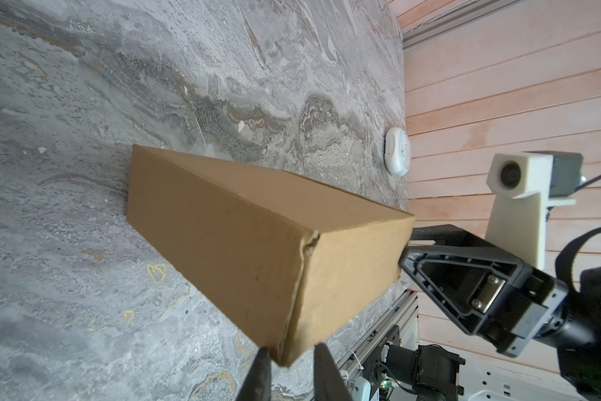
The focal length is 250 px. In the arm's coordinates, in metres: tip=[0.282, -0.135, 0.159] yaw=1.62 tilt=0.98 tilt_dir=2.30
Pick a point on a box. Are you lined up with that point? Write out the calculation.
Box: at (286, 248)
Where the gripper would land, going straight down: (290, 360)
Offset right in the image ≈ -0.011 m
Offset up in the image ≈ 0.040 m
Image right, in the arm's axes = (cos(yaw), sin(yaw)) = (cos(1.62), sin(1.62)) = (-0.049, 0.999)
Image up, in the arm's axes = (-sin(yaw), cos(yaw)) = (-0.999, -0.049)
Move = offset right * image right + offset up * image up = -0.011 * (-0.049, 0.999) + 0.040 * (-0.999, -0.049) = (-0.039, -0.013) m
New position = tip + move = (0.282, -0.135) + (-0.039, -0.013) = (0.243, -0.148) m
Distance to move = sqrt((-0.039)^2 + (-0.013)^2) = 0.041 m
Lined up (within 0.02 m)? 0.041 >= 0.02, so no
